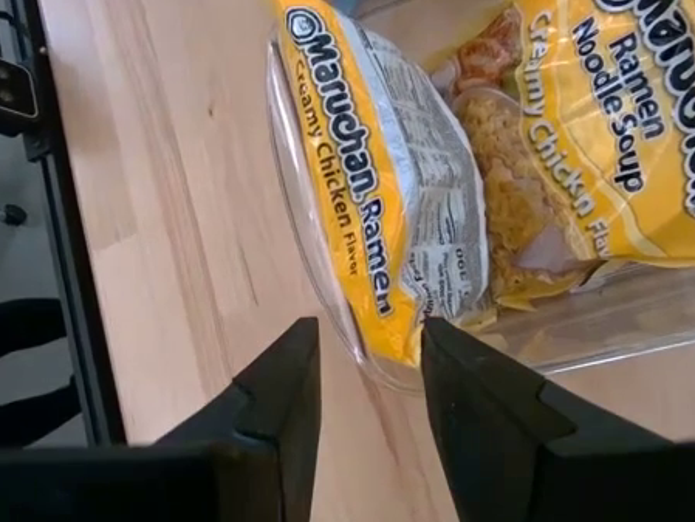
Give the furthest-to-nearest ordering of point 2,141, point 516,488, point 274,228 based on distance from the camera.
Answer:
point 2,141, point 274,228, point 516,488

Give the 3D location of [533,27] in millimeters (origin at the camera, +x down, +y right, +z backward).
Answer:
(-94, 74, -205)

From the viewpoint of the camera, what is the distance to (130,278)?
333mm

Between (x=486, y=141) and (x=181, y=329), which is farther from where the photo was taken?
(x=181, y=329)

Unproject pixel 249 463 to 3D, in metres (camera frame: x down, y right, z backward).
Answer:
(0.019, -0.009, -0.046)

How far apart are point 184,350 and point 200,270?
52 mm

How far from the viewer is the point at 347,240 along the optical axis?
0.17 meters

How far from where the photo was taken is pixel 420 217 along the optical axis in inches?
6.62

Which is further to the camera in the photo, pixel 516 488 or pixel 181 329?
pixel 181 329

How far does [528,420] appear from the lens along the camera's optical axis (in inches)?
2.59

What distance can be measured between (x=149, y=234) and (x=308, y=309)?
0.412 feet

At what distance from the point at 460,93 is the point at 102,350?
0.28 meters

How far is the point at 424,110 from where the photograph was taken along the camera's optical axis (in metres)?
0.19

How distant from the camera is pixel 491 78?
219 mm

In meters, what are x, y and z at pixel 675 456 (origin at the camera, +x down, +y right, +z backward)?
(0.016, 0.026, -0.042)

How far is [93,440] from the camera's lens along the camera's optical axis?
0.33 meters

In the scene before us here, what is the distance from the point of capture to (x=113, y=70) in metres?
0.35

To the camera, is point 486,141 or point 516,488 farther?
point 486,141

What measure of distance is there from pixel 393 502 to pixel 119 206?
0.26 meters

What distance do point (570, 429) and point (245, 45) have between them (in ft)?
1.02

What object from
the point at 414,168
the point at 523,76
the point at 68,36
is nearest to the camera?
the point at 414,168

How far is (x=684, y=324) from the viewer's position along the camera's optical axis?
9.02 inches
